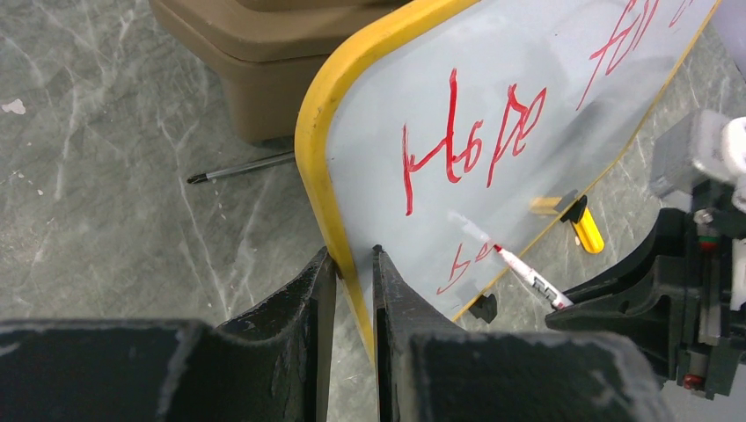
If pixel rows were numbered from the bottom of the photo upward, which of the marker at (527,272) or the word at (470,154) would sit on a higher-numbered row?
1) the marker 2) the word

2)

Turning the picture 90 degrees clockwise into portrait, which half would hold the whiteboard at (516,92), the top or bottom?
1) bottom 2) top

1)

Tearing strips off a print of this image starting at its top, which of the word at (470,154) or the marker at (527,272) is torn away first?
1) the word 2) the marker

1)

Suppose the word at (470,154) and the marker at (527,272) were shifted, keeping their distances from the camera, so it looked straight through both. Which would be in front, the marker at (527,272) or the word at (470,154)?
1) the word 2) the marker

1)

